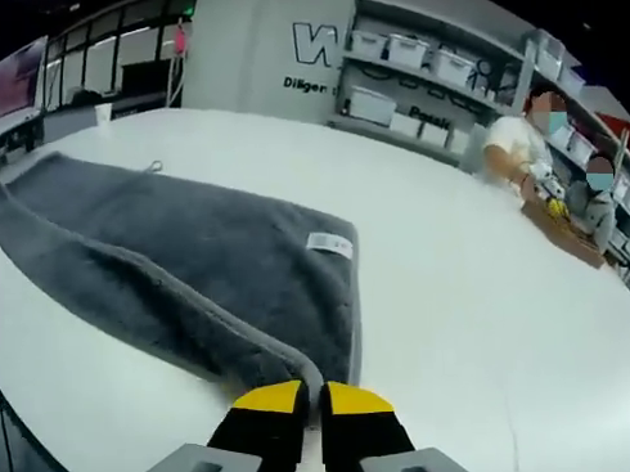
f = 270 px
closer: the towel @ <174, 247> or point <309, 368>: point <309, 368>
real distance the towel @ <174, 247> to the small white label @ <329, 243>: 16 cm
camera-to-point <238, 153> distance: 55 cm
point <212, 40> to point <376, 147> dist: 247 cm
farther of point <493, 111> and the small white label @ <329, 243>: point <493, 111>
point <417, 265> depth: 31 cm
